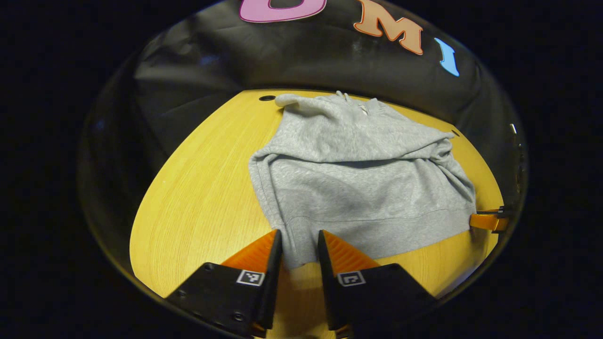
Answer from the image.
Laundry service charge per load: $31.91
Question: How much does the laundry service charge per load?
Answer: $31.91

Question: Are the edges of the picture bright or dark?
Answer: The edges and corners of the picture are very dark.

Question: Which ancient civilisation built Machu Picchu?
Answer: Machu Picchu was built by the Inca civilisation.

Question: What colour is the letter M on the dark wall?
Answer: Orange

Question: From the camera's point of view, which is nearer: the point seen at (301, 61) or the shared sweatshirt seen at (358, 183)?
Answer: the shared sweatshirt

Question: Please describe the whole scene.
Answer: A crumpled grey garment lies on a light wooden surface, with two black and orange gripper fingers reaching towards it from the bottom. A dark wall with colourful letters stands behind it, and another bit of orange and black hardware shows at the right.

